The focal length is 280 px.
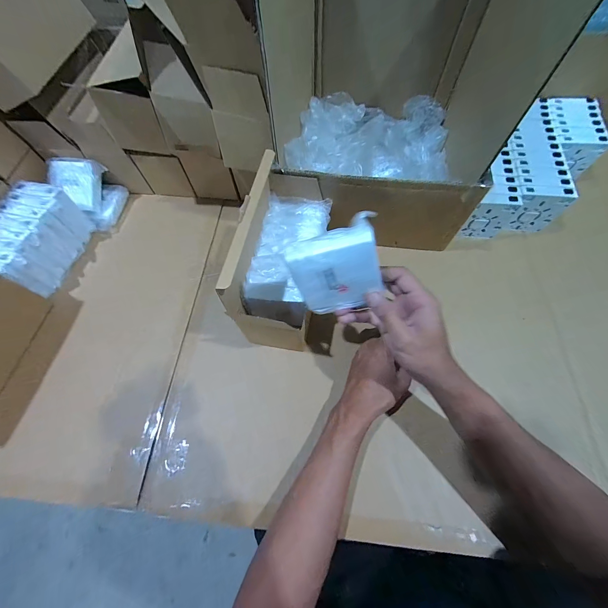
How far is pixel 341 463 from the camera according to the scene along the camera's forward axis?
0.325 meters

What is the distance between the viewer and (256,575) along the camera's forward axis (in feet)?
0.911

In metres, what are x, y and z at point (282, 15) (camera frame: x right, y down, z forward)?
(-0.035, -0.460, 0.439)

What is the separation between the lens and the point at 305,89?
0.529m

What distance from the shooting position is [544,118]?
0.511 meters

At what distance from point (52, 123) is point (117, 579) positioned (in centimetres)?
132.6

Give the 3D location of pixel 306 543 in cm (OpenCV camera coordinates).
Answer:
(0.2, 24.7, 28.4)

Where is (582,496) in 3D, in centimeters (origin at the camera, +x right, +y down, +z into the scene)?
(26.4, 18.2, 26.1)

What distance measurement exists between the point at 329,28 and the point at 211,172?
314 mm

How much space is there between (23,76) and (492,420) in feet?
2.450

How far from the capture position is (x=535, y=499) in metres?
0.273

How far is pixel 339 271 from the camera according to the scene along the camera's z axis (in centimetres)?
27.8

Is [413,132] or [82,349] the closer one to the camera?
[82,349]

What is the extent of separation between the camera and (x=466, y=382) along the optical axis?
289 mm

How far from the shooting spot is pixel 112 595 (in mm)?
912

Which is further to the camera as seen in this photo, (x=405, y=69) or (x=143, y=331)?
(x=405, y=69)

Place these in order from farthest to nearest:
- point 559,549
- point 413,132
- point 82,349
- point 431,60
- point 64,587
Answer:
1. point 64,587
2. point 413,132
3. point 431,60
4. point 82,349
5. point 559,549

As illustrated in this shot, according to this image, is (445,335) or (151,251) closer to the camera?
(445,335)

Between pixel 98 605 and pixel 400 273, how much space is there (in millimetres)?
1409

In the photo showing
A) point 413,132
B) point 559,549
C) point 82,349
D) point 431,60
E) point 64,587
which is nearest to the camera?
point 559,549

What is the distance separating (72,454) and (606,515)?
0.609 meters

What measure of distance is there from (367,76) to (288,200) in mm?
317

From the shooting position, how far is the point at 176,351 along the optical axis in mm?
438
